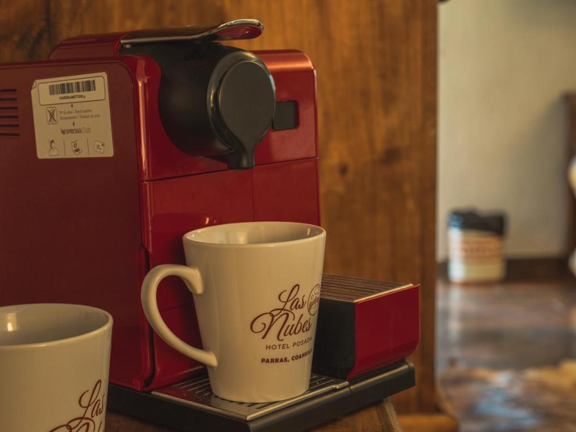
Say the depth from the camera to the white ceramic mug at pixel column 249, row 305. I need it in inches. It's 27.7 inches away.
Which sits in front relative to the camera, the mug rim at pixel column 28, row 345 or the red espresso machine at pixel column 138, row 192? The mug rim is in front.
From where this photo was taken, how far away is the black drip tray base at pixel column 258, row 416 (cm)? That's 70.1 centimetres.
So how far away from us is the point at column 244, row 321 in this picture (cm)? Maybe 70.8 centimetres.
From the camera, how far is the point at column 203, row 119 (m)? I'd estimate 0.723 metres.
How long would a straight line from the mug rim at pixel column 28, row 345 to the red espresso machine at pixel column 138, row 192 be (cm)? ~15.0 centimetres
